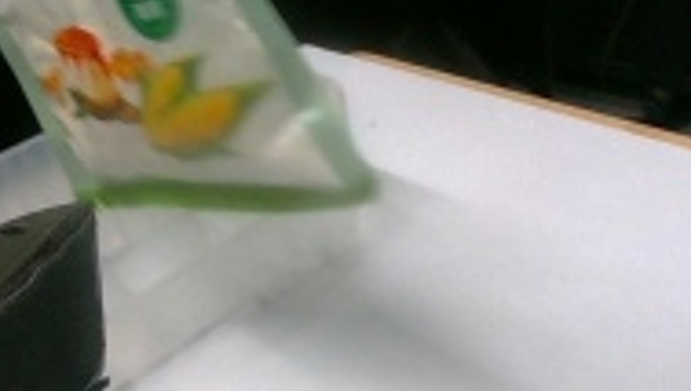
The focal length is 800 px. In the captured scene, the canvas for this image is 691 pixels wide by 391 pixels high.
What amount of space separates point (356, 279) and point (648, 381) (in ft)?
0.550

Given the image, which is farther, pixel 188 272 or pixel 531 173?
pixel 531 173

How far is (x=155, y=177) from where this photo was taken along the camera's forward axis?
0.253 m

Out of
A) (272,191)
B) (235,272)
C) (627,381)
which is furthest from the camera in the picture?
(235,272)

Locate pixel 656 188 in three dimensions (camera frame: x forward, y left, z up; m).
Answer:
(0.477, -0.185, 0.004)

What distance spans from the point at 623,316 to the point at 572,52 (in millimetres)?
1436

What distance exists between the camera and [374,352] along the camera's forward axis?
40.2cm

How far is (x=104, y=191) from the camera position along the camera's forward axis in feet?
0.889

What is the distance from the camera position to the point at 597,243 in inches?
17.45

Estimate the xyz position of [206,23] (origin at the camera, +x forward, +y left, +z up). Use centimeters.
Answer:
(22.2, 3.9, 4.8)

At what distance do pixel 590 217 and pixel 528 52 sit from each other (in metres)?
1.370

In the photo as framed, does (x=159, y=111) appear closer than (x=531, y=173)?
Yes

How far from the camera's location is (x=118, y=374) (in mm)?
404

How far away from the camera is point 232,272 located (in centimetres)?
43.2

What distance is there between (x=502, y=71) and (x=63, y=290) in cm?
180.9

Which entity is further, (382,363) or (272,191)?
(382,363)

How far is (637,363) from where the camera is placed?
0.365 meters

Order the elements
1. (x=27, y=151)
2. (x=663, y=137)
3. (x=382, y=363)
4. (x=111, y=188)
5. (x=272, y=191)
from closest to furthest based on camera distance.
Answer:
(x=272, y=191)
(x=111, y=188)
(x=382, y=363)
(x=27, y=151)
(x=663, y=137)

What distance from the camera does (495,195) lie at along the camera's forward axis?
1.646 ft

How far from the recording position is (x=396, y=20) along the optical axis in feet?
5.845

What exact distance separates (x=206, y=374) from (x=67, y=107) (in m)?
0.193

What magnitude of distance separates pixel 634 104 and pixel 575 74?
14.1cm

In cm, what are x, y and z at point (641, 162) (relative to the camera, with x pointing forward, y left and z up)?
(50.2, -18.5, 2.0)
